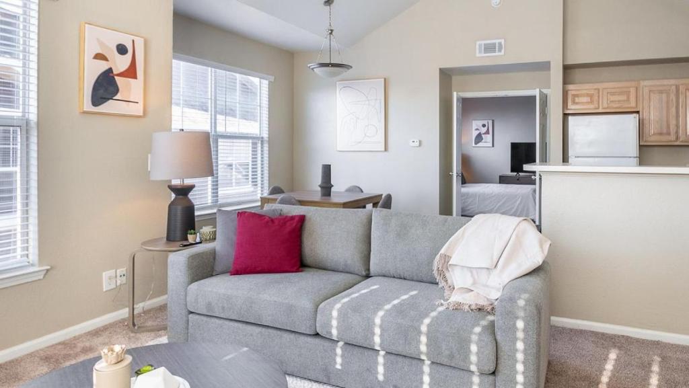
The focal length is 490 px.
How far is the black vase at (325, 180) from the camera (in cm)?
516.4
